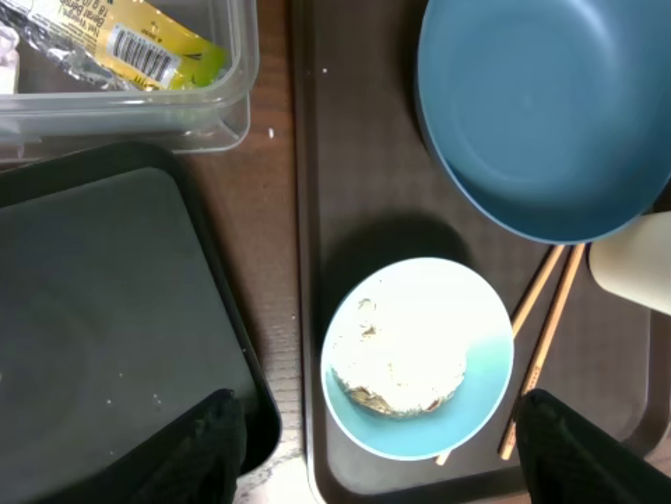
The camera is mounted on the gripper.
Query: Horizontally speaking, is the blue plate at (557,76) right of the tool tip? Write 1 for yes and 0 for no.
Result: 1
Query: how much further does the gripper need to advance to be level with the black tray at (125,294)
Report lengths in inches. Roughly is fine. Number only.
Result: 6
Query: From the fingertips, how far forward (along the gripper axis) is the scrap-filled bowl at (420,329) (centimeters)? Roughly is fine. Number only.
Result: 18
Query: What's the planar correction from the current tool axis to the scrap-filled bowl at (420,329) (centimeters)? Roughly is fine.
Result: 3 to the right, then 10 down
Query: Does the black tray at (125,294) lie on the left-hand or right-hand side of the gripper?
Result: left
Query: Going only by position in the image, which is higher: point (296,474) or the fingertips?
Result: the fingertips
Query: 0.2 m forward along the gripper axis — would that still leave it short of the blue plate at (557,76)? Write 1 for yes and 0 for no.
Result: 1
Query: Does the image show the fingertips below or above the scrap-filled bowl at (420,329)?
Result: below
